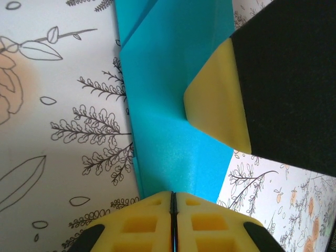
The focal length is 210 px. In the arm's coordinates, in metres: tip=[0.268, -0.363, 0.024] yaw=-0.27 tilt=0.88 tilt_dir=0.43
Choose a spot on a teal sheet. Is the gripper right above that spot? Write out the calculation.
Teal sheet: at (168, 105)
Going straight down, the gripper lands at: (164, 198)
Error right in the image ≈ 0.000 m
Error up in the image ≈ 0.046 m
Image right, in the arm's axes = (cos(yaw), sin(yaw)) = (cos(-0.27), sin(-0.27)) = (0.964, -0.267)
Image up, in the arm's axes = (-sin(yaw), cos(yaw)) = (0.267, 0.964)
Move = error right × image right + error up × image up = 0.000 × (0.964, -0.267) + 0.046 × (0.267, 0.964) = (0.012, 0.044) m
New position = tip + move = (0.268, -0.363) + (0.012, 0.044) = (0.280, -0.319) m
Length of the move = √(0.012² + 0.044²) = 0.046 m
Lined up (within 0.02 m)? 0.046 ≥ 0.02, so no
